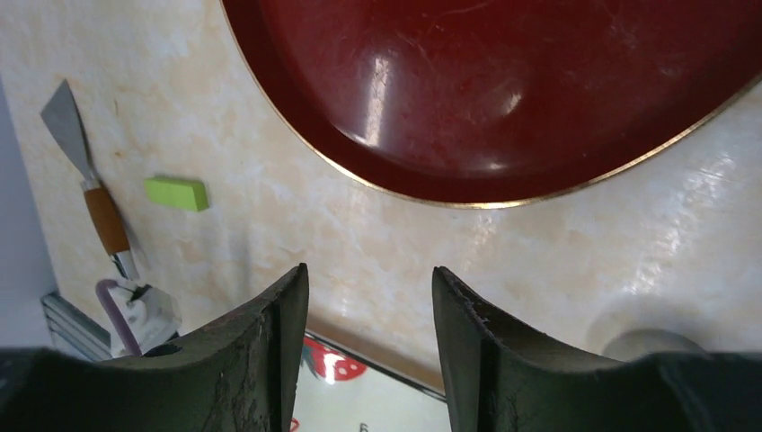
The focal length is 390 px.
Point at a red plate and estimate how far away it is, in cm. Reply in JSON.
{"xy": [503, 90], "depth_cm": 20.7}
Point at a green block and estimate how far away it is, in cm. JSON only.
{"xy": [178, 193], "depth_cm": 35.9}
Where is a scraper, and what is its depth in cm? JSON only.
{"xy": [90, 180], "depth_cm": 44.0}
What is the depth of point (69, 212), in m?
0.508
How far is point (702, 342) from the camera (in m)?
0.205
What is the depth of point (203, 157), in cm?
34.2
